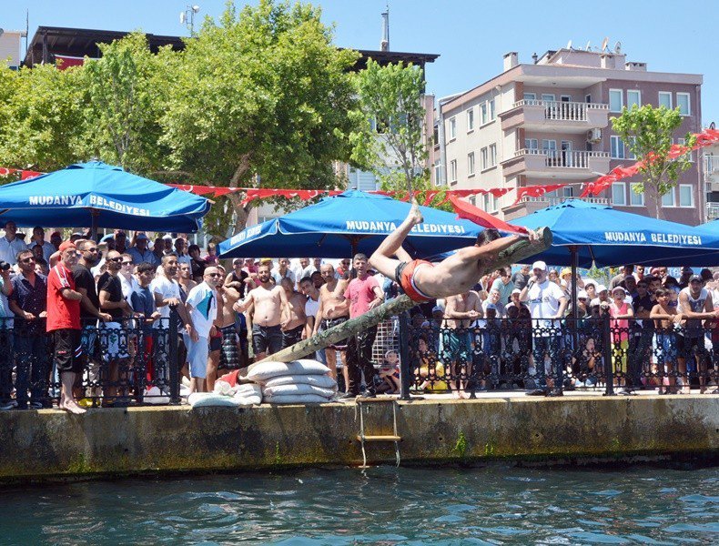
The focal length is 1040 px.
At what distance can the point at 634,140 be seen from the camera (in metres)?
52.1

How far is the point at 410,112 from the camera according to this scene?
47.0 metres

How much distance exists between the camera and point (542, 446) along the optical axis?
14531 millimetres

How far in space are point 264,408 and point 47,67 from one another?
3718 centimetres

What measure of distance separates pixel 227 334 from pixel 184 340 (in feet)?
2.90

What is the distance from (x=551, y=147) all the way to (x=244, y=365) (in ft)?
158

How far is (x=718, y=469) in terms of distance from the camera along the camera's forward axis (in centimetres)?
1470

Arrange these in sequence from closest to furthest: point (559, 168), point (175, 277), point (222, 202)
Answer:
point (175, 277)
point (222, 202)
point (559, 168)

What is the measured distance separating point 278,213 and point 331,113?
18.0 meters

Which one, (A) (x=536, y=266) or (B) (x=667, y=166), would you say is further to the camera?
(B) (x=667, y=166)

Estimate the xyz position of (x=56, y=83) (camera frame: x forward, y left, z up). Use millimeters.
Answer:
(45000, 13129, 8233)

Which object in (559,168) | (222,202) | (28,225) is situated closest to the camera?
(28,225)

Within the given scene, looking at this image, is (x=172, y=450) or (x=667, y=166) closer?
(x=172, y=450)

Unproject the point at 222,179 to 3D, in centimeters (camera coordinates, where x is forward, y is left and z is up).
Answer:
(4291, 567, 386)

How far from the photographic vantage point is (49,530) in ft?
35.2

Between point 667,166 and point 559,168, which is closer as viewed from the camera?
point 667,166

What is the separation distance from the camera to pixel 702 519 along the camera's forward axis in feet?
37.4

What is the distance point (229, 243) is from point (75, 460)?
556 cm

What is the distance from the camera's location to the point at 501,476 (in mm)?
13859

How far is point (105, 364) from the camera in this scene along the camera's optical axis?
13.4 meters

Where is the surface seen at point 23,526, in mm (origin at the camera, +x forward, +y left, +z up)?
(10891, 3531, -2661)

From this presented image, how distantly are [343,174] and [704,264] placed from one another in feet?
85.6

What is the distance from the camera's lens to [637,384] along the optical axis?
50.9 feet
